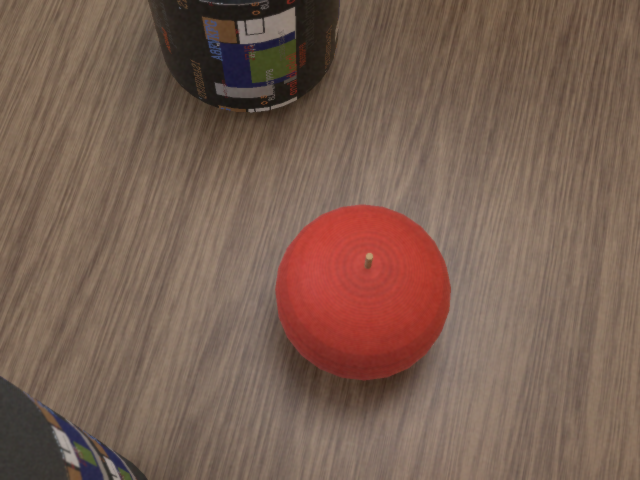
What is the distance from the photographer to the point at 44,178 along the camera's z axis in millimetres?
400

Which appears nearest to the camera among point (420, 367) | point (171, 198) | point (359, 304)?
point (359, 304)

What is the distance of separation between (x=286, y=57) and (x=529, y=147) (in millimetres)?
121

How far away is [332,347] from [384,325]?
21mm

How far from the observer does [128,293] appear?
1.251 ft

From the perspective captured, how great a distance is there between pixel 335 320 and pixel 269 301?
0.067m

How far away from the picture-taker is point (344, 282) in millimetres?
319

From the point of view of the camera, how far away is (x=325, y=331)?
12.69 inches

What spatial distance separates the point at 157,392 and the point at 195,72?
0.137 metres

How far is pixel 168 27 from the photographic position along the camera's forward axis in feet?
1.195

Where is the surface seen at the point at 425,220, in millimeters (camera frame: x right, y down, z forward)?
(47, -9, 395)

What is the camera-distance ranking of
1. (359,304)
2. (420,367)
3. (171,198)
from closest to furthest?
(359,304), (420,367), (171,198)

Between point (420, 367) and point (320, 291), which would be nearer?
point (320, 291)

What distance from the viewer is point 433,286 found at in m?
0.328

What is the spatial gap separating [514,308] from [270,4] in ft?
0.533

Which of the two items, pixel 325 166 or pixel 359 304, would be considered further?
pixel 325 166

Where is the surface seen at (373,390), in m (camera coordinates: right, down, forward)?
(0.022, 0.062, 0.368)

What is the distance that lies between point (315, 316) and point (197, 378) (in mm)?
73

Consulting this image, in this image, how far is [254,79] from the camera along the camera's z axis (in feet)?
1.247

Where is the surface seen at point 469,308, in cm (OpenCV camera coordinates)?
(6.4, 2.9, 38.1)

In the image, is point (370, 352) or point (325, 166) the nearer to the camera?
point (370, 352)

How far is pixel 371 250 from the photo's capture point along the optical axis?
1.059 ft

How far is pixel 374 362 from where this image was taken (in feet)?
1.071
